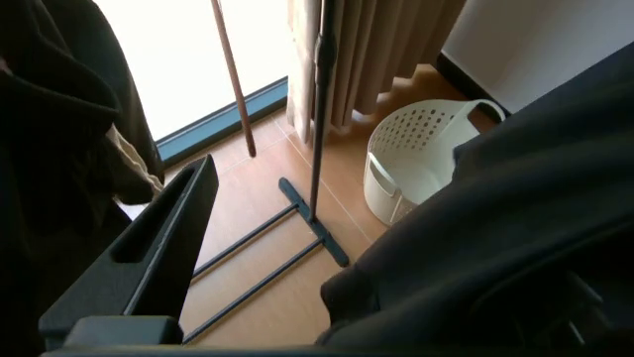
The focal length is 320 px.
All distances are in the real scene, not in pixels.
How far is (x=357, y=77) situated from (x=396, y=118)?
212mm

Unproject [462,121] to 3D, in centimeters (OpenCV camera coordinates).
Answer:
(51.2, -19.5, 111.5)

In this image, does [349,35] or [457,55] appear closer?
[349,35]

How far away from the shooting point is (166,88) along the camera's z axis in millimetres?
1135

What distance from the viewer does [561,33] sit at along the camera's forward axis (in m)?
1.109

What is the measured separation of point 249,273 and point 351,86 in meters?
0.761

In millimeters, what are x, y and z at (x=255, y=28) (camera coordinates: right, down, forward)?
(-210, -536, 1159)

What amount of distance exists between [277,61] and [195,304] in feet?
3.188

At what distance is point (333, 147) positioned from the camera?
1.371 metres

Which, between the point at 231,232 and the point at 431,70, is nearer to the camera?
the point at 231,232

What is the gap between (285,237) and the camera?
1.192 meters

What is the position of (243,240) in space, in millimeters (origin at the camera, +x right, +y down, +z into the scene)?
(-253, 223, 1164)

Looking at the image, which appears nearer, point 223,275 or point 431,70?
point 223,275

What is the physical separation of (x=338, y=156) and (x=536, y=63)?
83.0 centimetres

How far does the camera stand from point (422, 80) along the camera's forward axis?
1.567 m

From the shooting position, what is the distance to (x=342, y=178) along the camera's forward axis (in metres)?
1.311

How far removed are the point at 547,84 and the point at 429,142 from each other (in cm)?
49.4

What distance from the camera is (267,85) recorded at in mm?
1395

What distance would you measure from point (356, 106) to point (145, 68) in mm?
794

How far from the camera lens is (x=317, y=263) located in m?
1.159

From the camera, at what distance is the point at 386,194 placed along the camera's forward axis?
1.001m
